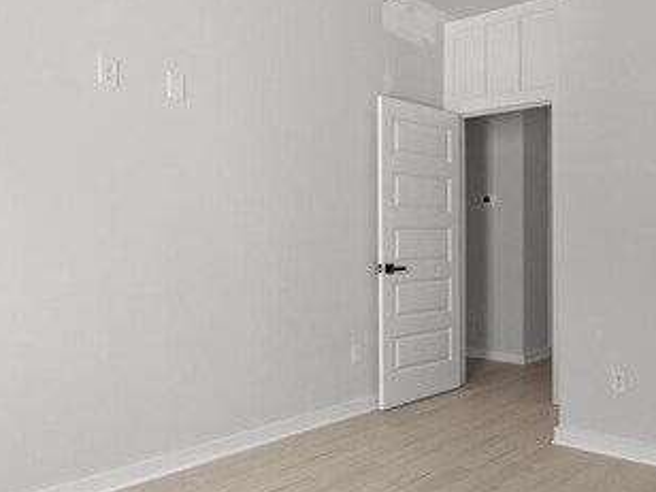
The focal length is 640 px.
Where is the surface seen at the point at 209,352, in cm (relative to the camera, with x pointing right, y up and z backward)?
(-59, -56, -357)

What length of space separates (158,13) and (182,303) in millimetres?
1439

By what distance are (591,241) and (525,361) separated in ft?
8.45

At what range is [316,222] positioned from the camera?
4.02 meters

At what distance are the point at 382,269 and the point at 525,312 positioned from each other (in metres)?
1.98

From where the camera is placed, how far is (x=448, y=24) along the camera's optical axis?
474 cm

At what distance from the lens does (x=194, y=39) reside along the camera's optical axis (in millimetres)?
3479

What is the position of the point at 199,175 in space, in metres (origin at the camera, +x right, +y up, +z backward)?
(-0.64, 0.37, -3.52)

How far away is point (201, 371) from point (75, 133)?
1.32 meters

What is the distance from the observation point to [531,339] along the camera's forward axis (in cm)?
564

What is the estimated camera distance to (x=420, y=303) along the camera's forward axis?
4.48 m

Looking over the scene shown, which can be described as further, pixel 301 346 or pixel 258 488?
pixel 301 346

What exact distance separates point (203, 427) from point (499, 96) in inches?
113

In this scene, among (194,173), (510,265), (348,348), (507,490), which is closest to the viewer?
(507,490)

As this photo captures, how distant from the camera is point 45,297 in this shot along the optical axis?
3059 mm

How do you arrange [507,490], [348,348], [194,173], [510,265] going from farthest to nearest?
[510,265]
[348,348]
[194,173]
[507,490]

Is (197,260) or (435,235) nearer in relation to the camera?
(197,260)

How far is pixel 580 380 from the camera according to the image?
3.32 metres

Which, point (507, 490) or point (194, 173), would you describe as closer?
point (507, 490)

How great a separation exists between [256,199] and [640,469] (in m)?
2.49

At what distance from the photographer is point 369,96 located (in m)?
4.29

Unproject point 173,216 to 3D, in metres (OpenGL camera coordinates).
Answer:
(-0.74, 0.15, -3.43)

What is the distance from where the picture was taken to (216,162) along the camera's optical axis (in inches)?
141
